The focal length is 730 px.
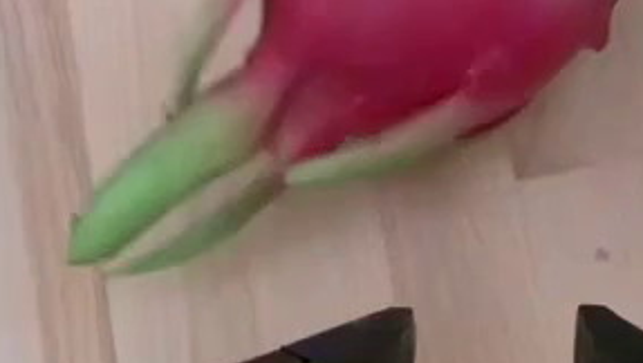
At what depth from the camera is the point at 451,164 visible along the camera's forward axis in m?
0.239

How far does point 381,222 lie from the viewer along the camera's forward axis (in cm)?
23.9

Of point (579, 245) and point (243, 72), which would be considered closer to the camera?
point (243, 72)

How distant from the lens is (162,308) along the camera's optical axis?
0.244 meters

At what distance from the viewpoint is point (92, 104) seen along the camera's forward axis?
0.862 ft

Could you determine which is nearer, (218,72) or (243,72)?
(243,72)

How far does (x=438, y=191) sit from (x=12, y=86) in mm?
151

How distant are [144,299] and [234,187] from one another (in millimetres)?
74

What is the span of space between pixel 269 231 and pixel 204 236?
0.046 m

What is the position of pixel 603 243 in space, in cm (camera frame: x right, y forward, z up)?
(9.1, 22.6, -2.0)

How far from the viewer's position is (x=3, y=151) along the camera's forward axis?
0.264m

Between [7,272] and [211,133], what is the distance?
0.369ft

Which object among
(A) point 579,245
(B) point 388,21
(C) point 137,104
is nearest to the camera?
(B) point 388,21

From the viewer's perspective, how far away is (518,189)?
0.767 ft

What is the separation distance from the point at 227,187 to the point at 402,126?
5.0 centimetres

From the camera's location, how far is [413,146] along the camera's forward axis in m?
0.174

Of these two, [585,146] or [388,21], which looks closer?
[388,21]

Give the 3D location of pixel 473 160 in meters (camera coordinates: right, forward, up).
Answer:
(0.051, 0.238, 0.007)

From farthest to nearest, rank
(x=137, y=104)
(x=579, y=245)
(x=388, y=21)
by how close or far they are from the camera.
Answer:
1. (x=137, y=104)
2. (x=579, y=245)
3. (x=388, y=21)

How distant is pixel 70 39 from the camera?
0.269 meters

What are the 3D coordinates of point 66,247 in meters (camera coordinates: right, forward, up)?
(-0.084, 0.254, -0.022)

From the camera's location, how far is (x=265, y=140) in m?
0.187
